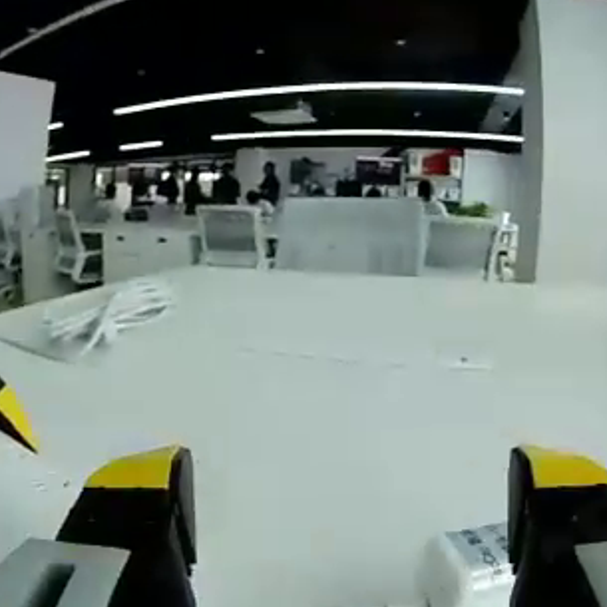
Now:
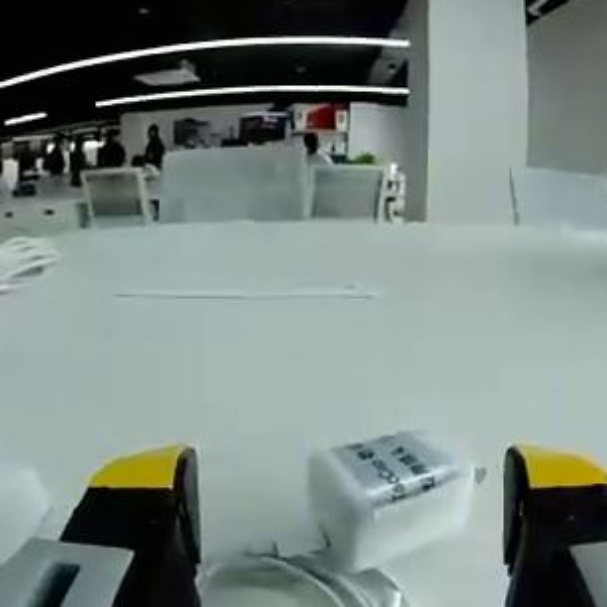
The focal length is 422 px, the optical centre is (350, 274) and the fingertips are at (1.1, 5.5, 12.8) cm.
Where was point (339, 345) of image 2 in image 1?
[450, 420]
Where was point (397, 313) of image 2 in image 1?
[504, 390]
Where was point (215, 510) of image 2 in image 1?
[330, 573]
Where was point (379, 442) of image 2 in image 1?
[486, 530]
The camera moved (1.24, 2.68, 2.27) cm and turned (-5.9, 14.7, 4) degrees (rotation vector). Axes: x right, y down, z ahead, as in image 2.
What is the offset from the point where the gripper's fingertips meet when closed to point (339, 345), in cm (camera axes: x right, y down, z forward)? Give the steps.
Match in image 1: (450, 420)
Lens distortion: too large to triangulate
Estimated depth ~ 30.6 cm
Right of the camera = (x - centre x) * depth / focal length = (339 - 350) * 30.6 / 422 = -0.8 cm
Down from the camera = (y - centre y) * depth / focal length = (345 - 274) * 30.6 / 422 = 5.1 cm
Offset = (right, down, depth) - fingertips = (-0.8, 5.1, 30.6) - (1.1, 5.5, 12.8) = (-1.9, -0.4, 17.8) cm
Is that point where the fingertips would close? no
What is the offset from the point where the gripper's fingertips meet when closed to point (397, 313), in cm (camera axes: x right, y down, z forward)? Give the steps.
Match in image 1: (504, 390)
Lens distortion: too large to triangulate
Estimated depth ~ 37.4 cm
Right of the camera = (x - centre x) * depth / focal length = (397 - 350) * 37.4 / 422 = 4.2 cm
Down from the camera = (y - centre y) * depth / focal length = (313 - 274) * 37.4 / 422 = 3.5 cm
Offset = (right, down, depth) - fingertips = (4.2, 3.5, 37.4) - (1.1, 5.5, 12.8) = (3.1, -2.0, 24.6) cm
Is that point where the fingertips would close? no
